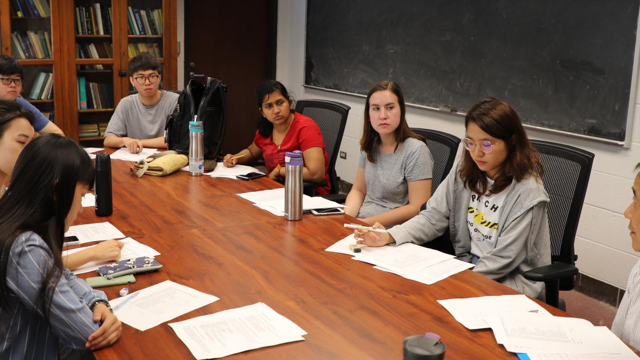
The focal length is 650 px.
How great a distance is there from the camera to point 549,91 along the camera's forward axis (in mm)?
3904

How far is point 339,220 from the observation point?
2571 mm

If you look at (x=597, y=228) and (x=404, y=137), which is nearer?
(x=404, y=137)

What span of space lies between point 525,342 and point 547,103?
8.78 feet

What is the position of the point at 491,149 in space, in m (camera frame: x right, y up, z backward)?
(0.57, 0.10, -2.19)

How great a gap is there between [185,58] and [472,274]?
461 centimetres

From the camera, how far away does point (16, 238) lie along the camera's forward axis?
54.8 inches

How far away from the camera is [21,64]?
5094mm

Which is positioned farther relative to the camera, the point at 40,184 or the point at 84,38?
the point at 84,38

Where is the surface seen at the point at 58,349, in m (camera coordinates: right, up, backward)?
(-0.63, -0.41, -1.56)

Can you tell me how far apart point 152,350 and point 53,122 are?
4372 millimetres

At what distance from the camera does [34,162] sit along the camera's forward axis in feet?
4.65

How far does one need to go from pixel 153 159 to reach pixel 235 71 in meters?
3.19

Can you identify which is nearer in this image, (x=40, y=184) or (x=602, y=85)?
(x=40, y=184)

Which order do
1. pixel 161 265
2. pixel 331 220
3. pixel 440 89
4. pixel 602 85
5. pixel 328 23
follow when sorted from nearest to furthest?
pixel 161 265
pixel 331 220
pixel 602 85
pixel 440 89
pixel 328 23

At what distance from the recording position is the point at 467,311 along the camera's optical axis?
1.71 meters

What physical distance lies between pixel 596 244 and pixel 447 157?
1332mm

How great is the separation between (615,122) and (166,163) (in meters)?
2.38

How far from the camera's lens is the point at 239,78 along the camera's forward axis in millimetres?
6423

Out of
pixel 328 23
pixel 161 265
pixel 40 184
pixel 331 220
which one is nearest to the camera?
pixel 40 184

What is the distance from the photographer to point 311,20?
19.8 ft

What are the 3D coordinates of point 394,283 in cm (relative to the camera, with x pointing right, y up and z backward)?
(22, -30, -191)

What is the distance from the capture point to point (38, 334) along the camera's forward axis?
1.48 m
